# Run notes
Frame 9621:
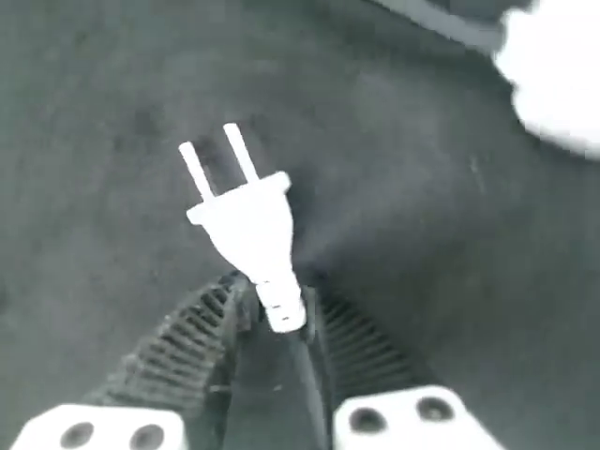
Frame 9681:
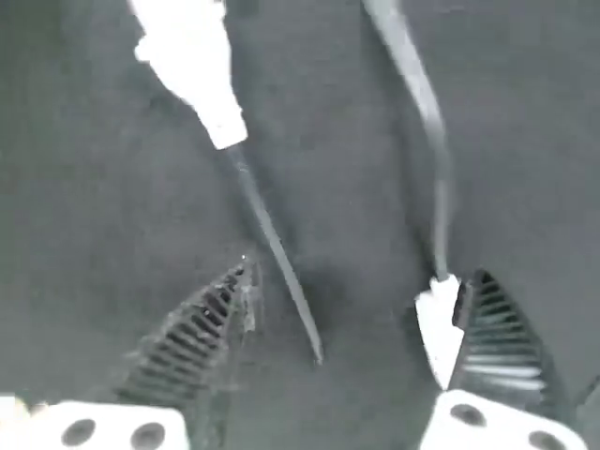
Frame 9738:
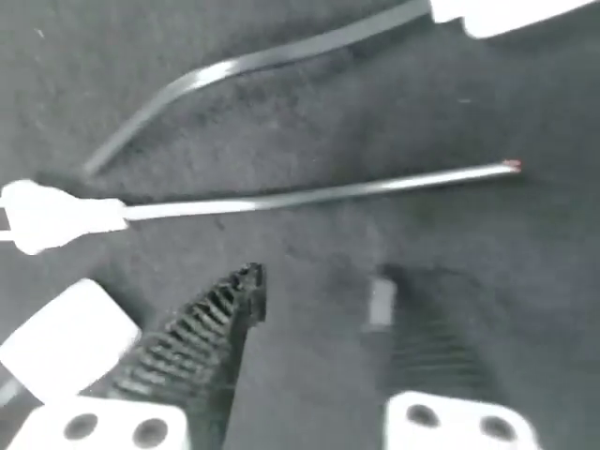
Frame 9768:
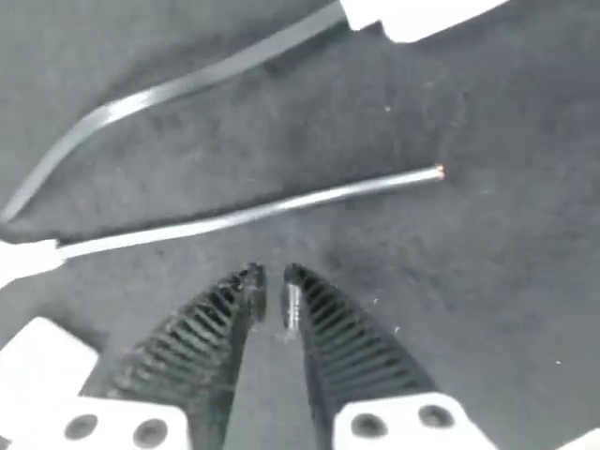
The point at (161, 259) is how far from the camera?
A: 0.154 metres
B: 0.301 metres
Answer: A
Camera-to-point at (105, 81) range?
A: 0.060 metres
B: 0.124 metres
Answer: B
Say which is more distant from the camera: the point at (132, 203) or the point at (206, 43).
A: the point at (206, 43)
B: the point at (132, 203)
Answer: B
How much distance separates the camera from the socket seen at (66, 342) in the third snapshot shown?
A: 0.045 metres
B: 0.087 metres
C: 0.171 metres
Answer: C
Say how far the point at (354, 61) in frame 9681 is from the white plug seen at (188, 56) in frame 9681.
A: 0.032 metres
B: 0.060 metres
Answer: B
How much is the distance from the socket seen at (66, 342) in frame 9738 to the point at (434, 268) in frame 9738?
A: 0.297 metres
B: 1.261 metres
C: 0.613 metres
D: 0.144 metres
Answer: D
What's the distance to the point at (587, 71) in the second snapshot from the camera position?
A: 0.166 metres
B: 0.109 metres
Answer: A
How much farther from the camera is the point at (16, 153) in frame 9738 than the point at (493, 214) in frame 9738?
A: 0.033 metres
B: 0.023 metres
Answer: B
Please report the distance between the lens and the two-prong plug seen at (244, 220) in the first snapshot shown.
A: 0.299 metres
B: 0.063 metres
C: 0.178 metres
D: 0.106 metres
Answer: D
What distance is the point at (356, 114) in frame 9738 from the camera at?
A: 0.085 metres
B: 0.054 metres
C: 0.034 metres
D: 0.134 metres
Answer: D
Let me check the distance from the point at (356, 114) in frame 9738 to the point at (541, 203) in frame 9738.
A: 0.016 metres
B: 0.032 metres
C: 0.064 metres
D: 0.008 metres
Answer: C
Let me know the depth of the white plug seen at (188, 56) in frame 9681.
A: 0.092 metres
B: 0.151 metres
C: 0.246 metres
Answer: B
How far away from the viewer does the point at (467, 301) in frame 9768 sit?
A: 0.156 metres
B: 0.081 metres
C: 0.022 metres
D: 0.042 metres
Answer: A
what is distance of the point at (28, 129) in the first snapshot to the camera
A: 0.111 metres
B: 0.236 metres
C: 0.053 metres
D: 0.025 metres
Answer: A
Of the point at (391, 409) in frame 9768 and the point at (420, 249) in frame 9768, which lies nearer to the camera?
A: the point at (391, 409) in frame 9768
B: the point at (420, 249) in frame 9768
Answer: A
